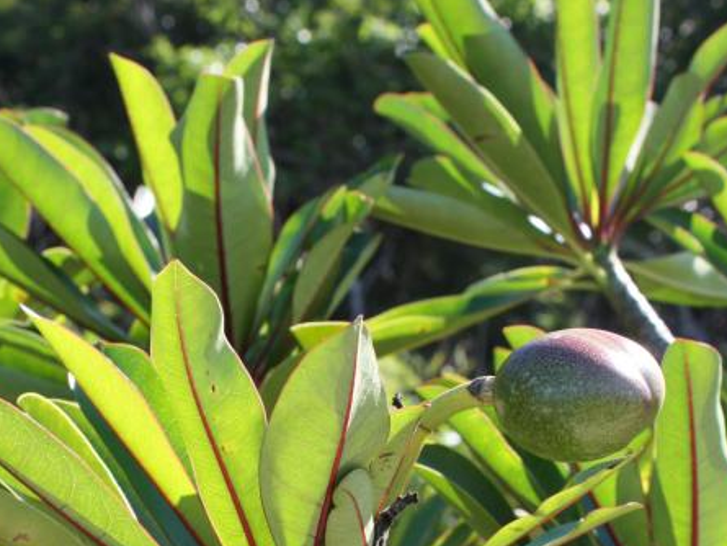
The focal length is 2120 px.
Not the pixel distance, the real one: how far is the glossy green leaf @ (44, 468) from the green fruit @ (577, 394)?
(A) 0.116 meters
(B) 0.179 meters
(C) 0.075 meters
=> B
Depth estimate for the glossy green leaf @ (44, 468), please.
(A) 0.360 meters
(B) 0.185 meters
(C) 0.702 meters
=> C
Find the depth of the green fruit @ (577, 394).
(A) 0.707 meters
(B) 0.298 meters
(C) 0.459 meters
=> A
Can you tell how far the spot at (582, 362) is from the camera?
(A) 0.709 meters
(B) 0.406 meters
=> A
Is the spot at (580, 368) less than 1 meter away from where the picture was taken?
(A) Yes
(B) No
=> A
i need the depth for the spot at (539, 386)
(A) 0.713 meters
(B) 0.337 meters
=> A
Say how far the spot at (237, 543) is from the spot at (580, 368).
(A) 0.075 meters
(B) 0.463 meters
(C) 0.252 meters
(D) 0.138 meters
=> D
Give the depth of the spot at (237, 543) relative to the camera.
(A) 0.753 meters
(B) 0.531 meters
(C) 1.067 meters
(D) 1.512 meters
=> A
